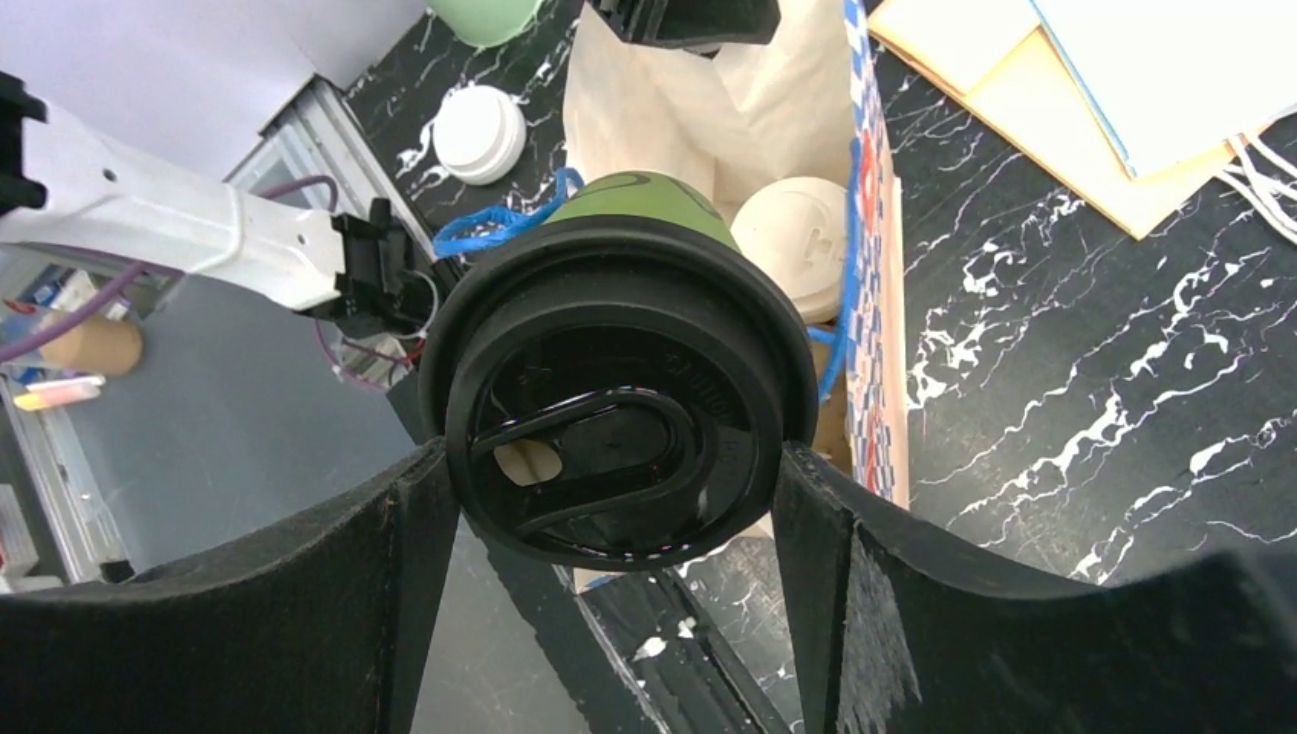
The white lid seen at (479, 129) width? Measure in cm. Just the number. 8.9
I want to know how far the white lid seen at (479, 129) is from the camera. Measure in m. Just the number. 0.611
